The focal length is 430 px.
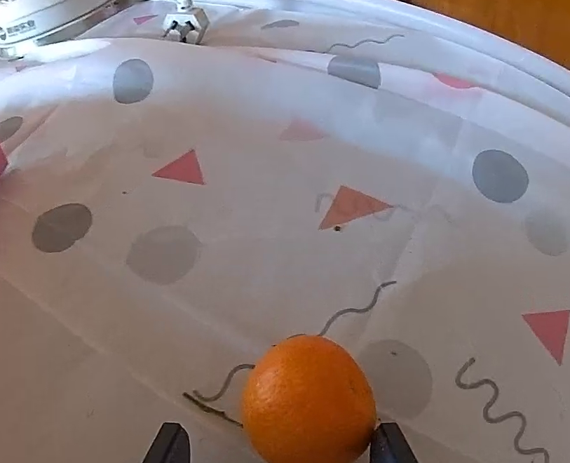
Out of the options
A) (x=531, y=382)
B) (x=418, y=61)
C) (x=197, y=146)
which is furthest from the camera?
(x=418, y=61)

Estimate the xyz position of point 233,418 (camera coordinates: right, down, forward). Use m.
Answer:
(-0.017, 0.060, 0.129)

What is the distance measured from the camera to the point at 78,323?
5.92 inches

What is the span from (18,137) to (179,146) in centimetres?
12.2

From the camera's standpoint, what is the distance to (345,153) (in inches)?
8.48

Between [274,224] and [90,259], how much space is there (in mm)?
80

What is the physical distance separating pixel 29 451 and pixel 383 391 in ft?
0.416

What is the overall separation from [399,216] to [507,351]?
0.075 metres

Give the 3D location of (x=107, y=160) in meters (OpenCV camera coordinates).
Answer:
(-0.092, -0.040, 0.213)

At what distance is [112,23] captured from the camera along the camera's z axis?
0.366 m

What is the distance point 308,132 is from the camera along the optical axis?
22.5 cm

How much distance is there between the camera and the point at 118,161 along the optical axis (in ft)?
0.696

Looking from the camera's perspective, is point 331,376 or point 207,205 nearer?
point 331,376

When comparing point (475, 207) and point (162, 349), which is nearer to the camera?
point (162, 349)

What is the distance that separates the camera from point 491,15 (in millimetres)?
279

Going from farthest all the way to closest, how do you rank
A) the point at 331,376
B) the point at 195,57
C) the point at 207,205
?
1. the point at 195,57
2. the point at 207,205
3. the point at 331,376

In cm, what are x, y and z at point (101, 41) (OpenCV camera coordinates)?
(-12.7, -14.2, 26.8)

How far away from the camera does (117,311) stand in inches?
6.08

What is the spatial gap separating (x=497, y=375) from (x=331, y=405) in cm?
7.6

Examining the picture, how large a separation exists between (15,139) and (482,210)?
0.277 meters

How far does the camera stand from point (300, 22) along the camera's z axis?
1.060 ft

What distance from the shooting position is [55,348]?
143 mm
